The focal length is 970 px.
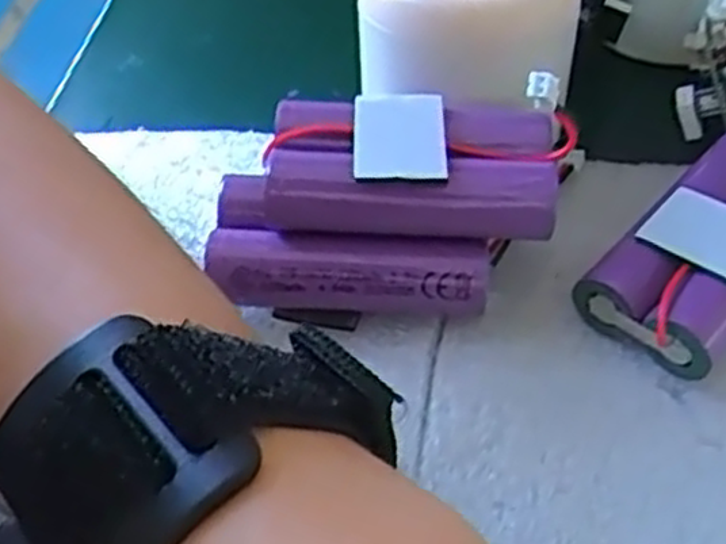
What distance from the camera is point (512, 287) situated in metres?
0.238

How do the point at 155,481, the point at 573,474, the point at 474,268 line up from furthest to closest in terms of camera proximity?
the point at 474,268 > the point at 573,474 > the point at 155,481

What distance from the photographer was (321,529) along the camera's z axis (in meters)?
0.125

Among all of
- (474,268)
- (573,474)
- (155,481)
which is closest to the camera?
(155,481)

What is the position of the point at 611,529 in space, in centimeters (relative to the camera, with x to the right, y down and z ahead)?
(5.0, 5.2, 19.4)

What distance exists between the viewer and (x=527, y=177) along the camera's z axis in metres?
0.218

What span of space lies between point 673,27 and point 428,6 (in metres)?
0.106

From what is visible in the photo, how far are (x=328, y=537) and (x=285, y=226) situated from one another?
0.368 ft

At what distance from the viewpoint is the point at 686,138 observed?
26.2cm

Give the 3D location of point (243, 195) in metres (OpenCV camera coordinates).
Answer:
(-0.029, -0.018, 0.235)

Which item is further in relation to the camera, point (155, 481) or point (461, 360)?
point (461, 360)

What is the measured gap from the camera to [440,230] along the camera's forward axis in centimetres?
22.2

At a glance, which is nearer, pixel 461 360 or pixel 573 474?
pixel 573 474

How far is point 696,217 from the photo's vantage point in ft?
0.737

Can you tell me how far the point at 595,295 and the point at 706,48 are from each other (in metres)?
0.079

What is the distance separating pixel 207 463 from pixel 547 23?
0.152 meters

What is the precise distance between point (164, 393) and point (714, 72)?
18.3cm

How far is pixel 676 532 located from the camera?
19.4 centimetres

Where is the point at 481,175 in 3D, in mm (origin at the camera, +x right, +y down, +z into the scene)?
(27, -22, 217)

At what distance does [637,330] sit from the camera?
8.52 inches

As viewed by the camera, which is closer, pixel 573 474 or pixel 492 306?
pixel 573 474

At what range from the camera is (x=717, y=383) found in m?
0.216

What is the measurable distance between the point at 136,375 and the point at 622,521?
10.9 centimetres
